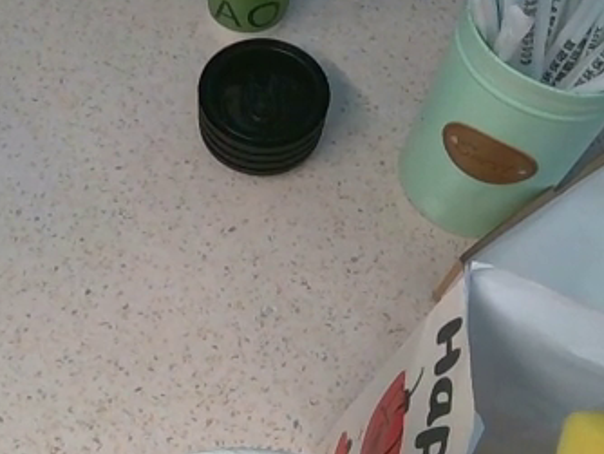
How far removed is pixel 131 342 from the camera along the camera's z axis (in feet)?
1.449

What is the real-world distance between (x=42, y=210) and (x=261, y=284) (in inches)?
6.31

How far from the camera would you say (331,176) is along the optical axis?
51.9 centimetres

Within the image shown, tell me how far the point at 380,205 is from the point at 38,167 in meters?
0.247

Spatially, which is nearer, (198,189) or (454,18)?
(198,189)

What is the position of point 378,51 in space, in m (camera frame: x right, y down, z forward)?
(0.062, -0.145, 0.584)

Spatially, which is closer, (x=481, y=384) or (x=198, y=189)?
(x=481, y=384)

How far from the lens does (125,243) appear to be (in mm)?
473

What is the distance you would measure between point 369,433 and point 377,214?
0.879 feet

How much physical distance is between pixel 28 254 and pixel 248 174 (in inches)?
6.41

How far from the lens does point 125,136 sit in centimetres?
51.5

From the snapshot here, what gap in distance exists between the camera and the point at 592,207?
496 mm

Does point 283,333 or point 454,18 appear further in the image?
point 454,18

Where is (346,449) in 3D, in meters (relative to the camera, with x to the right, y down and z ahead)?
(0.018, 0.093, 0.305)

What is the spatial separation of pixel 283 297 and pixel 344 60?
0.214m

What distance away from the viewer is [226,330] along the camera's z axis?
454mm

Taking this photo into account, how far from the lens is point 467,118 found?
42.3 cm

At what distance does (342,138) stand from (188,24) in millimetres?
165

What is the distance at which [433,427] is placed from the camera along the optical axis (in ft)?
0.638

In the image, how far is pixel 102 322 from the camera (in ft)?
1.460

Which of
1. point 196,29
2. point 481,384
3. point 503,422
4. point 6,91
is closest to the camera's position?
point 481,384

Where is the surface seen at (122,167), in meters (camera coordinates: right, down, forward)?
(-0.131, -0.043, 0.502)

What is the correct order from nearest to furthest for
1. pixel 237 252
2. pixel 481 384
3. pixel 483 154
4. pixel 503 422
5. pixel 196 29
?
pixel 481 384
pixel 503 422
pixel 483 154
pixel 237 252
pixel 196 29
